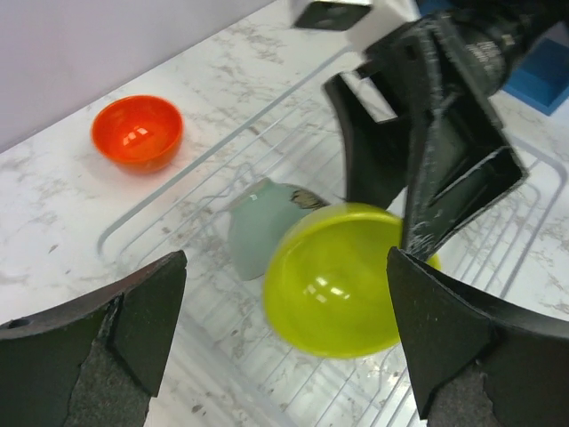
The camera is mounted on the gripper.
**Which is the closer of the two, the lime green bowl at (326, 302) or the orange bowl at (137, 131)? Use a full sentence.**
Of the lime green bowl at (326, 302) and the orange bowl at (137, 131), the one in front from the camera's view is the lime green bowl.

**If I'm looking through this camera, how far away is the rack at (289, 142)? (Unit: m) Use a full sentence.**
Measured from the camera, the rack at (289, 142) is 0.516 metres away.

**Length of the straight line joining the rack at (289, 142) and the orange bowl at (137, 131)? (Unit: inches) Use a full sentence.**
From the rack at (289, 142) to the orange bowl at (137, 131) it is 8.3 inches.

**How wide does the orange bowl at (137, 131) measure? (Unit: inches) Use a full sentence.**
The physical width of the orange bowl at (137, 131) comes out to 4.4 inches.

